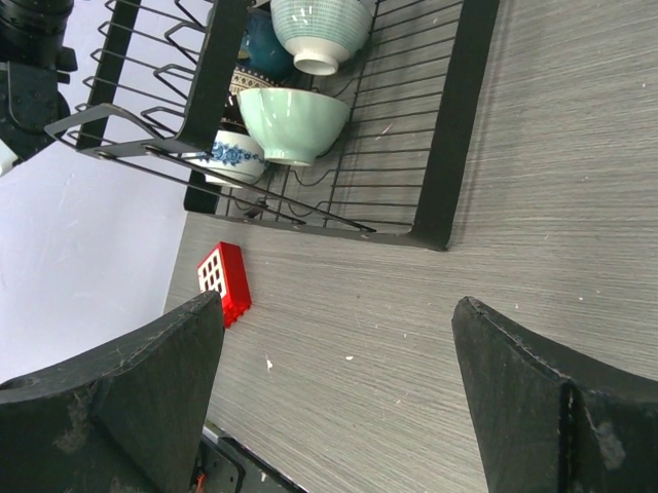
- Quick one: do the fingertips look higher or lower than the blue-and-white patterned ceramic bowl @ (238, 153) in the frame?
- In the frame, the fingertips appear lower than the blue-and-white patterned ceramic bowl @ (238, 153).
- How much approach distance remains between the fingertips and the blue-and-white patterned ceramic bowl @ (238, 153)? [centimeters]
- 33.9 cm ahead.
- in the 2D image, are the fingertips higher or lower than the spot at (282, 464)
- The fingertips are higher in the 2D image.
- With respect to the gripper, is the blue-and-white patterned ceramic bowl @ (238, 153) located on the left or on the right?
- The answer is left.
